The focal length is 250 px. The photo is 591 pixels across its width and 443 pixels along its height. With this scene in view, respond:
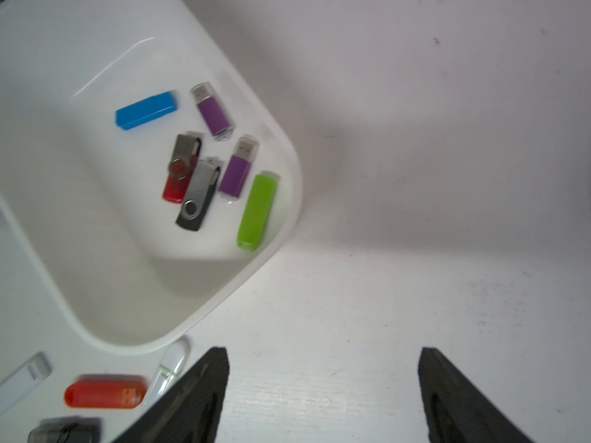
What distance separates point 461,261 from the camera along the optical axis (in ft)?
0.620

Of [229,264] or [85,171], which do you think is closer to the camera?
[229,264]

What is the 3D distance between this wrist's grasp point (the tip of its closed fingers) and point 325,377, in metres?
0.120

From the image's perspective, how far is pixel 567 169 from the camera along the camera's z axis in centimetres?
18.5

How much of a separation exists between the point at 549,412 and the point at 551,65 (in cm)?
26.2

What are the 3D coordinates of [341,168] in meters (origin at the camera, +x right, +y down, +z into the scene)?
(0.040, -0.042, 0.208)

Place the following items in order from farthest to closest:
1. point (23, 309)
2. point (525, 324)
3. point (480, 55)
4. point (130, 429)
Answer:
point (23, 309)
point (480, 55)
point (525, 324)
point (130, 429)

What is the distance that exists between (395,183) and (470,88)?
101 mm

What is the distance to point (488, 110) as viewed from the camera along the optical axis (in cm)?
19.7

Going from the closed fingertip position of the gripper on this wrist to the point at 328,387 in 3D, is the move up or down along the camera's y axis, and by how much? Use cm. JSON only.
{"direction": "down", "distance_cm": 7.1}

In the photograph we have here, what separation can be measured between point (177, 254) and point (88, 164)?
0.369ft

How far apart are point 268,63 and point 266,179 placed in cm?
10.1

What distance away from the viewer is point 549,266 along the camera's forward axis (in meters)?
0.180

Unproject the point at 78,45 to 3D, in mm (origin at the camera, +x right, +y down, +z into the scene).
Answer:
(-194, -148, 241)

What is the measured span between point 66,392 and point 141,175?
0.171 m

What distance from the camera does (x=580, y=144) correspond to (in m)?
0.185

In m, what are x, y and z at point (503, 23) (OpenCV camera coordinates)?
(0.184, -0.163, 0.204)

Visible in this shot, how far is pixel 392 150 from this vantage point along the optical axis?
204mm

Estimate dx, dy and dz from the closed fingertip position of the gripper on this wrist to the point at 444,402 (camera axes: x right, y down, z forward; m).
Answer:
(0.037, 0.002, -0.022)

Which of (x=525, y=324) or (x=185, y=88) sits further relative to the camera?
(x=185, y=88)

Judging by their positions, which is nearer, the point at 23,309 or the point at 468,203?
the point at 468,203

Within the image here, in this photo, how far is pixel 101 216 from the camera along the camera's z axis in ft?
0.759

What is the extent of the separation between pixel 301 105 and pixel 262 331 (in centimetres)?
18.1

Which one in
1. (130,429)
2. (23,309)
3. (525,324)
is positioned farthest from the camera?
(23,309)

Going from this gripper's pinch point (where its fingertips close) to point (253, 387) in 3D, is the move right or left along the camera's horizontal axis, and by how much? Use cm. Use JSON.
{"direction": "left", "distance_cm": 4.1}

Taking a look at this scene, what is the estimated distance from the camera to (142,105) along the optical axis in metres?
0.227

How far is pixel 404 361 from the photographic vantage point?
0.616 ft
